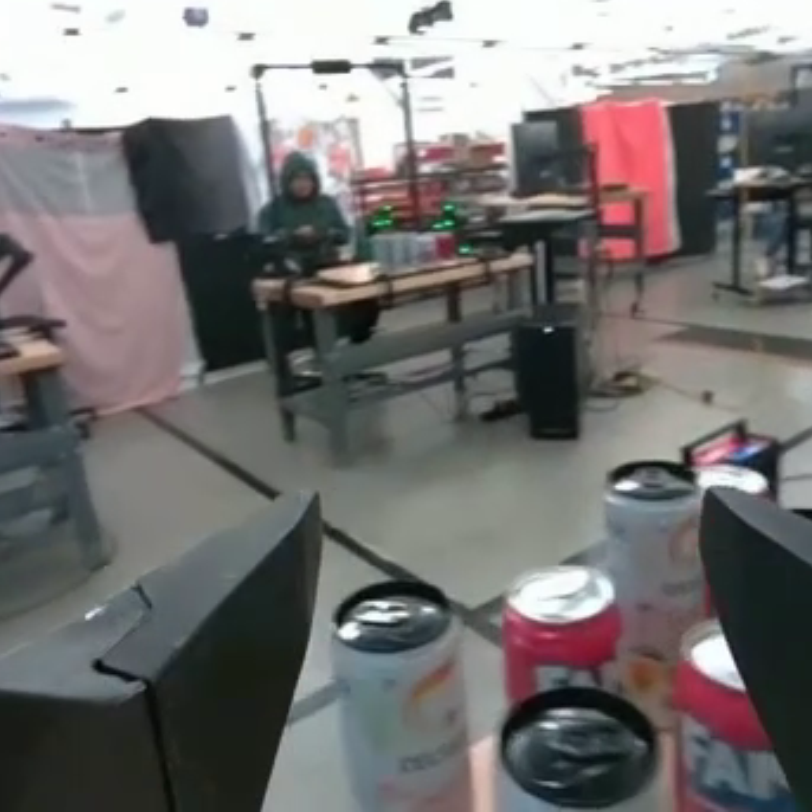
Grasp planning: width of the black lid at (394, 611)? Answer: 5.1 cm
